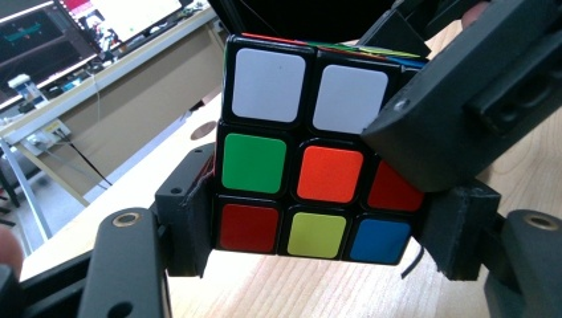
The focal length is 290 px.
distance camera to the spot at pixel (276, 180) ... 8.4cm
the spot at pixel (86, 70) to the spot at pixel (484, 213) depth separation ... 141.4cm
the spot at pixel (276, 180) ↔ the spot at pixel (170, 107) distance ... 171.1cm
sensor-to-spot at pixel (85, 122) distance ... 133.5cm
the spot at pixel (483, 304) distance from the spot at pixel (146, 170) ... 42.5cm
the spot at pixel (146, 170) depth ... 43.3cm
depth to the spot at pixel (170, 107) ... 164.6cm
